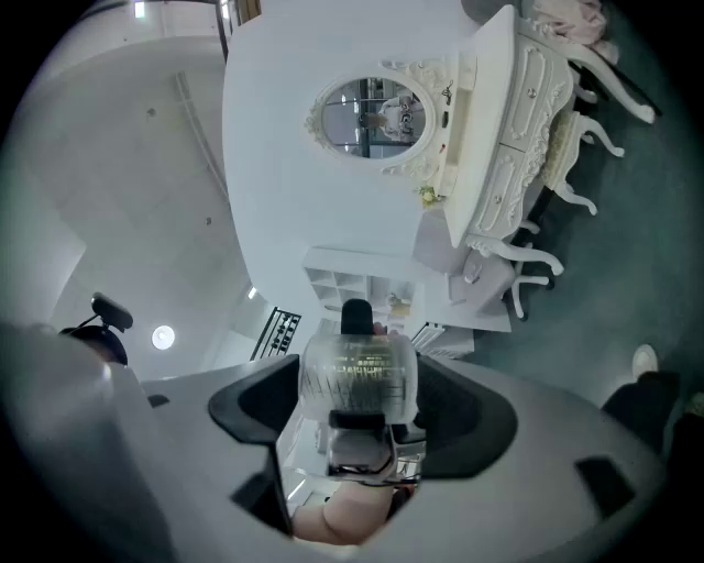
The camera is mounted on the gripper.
1. From the camera's point of view, is the wrapped cap at x=360, y=379 more than 18cm away?
A. Yes
B. No
B. No
2. Report the depth value at point x=234, y=264.
A. 366cm
B. 225cm
C. 138cm
D. 85cm
A. 366cm
3. Can you tell if point x=486, y=190 is more than 100cm away from the camera?
A. Yes
B. No
B. No
4. Does point x=272, y=139 appear deeper in the image than point x=281, y=269?
A. No
B. Yes
A. No
5. which of point x=465, y=340 and point x=424, y=145 does the camera see from farther away
A. point x=424, y=145
B. point x=465, y=340
B. point x=465, y=340
6. I'd like the distance from the camera to point x=397, y=257.
A. 232cm
B. 142cm
B. 142cm
